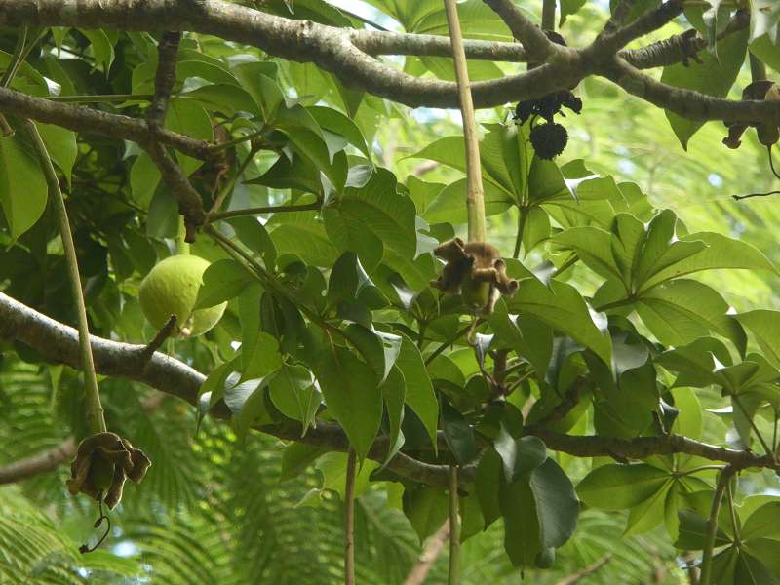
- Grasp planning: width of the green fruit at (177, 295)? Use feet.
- That'd be about 0.2 feet.
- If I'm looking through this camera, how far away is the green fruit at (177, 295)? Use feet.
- 4.3 feet from the camera.
